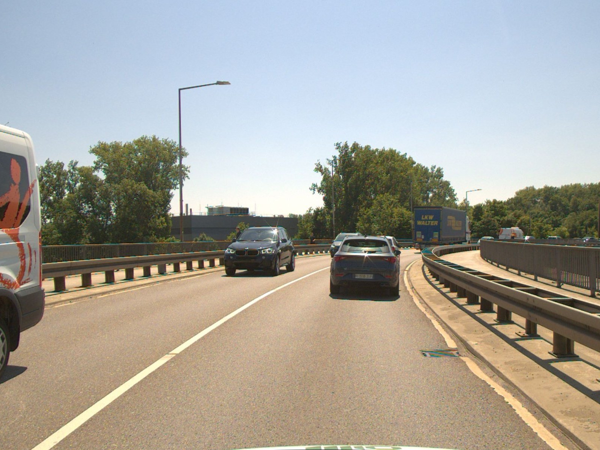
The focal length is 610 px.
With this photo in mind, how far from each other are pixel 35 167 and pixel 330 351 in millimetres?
4076

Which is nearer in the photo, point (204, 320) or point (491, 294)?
point (491, 294)

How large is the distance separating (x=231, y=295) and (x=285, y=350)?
23.9 feet

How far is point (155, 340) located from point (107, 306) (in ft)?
14.8

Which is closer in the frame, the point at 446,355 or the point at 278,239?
the point at 446,355

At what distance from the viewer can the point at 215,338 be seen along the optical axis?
8.68 m

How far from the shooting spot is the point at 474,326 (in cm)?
933

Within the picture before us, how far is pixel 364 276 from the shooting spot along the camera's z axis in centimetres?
1403

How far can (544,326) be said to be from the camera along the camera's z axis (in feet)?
21.6

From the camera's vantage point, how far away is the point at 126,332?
911 cm

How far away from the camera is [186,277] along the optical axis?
67.4 ft

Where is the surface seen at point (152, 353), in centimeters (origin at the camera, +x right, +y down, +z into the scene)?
(-182, 150, 754)

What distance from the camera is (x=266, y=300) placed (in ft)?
44.6

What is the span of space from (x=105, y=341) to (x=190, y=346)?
1301 mm

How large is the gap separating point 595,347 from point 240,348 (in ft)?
14.1

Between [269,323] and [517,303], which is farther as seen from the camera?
[269,323]

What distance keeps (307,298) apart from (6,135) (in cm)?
909

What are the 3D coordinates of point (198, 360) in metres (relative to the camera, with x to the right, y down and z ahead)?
(-1.19, 1.52, 7.16)

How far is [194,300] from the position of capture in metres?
13.7

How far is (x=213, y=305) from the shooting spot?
1259 centimetres

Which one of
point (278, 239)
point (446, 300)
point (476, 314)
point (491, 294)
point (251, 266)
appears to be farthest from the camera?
point (278, 239)

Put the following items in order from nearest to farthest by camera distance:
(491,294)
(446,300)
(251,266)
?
(491,294) < (446,300) < (251,266)

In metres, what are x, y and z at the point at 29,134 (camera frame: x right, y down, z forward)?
(-3.02, -0.96, 6.89)
